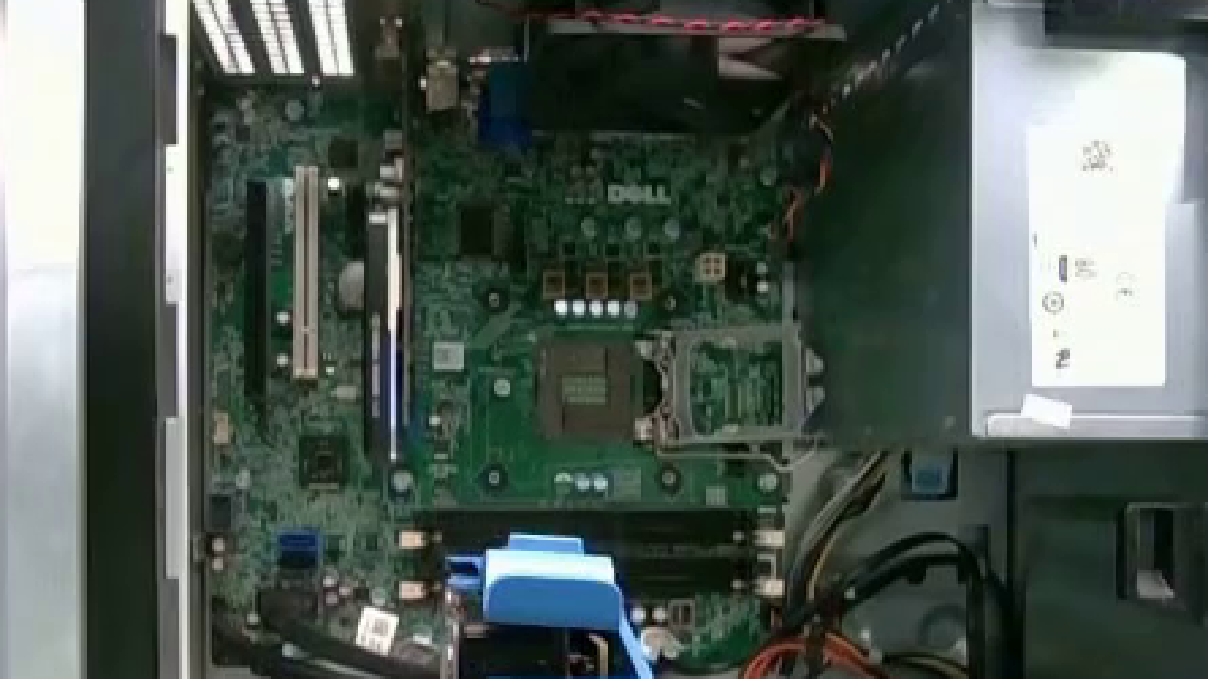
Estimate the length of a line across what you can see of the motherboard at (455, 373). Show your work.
True size ~ 24.7 cm
Edge pixels: (209, 363), (803, 389)
Size in pixels = sqrt((803 - 209)**2 + (389 - 363)**2) = 595 px
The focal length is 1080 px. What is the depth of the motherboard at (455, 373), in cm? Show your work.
Distance = focal length * true size / size in pixels = 1080 * 24.7 / 595 = 44.8 cm
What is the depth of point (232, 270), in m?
0.445
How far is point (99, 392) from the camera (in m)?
0.291
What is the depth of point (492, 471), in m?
0.454
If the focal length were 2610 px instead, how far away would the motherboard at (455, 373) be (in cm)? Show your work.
Distance = focal length * true size / size in pixels = 2610 * 24.7 / 595 = 108.3 cm
